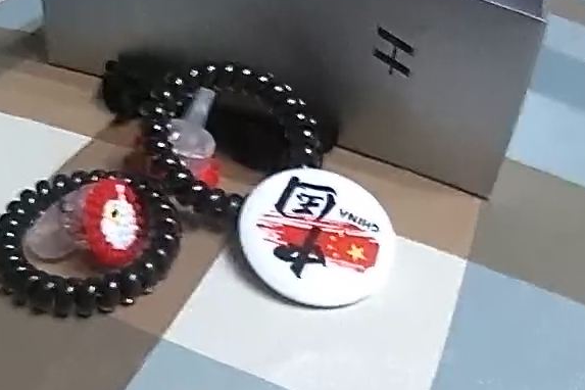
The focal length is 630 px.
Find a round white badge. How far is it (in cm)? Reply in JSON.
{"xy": [313, 233], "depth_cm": 16.3}
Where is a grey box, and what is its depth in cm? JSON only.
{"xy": [404, 26], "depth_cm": 16.5}
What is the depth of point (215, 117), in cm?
19.7
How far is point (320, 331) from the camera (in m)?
0.153
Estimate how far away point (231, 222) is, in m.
0.178
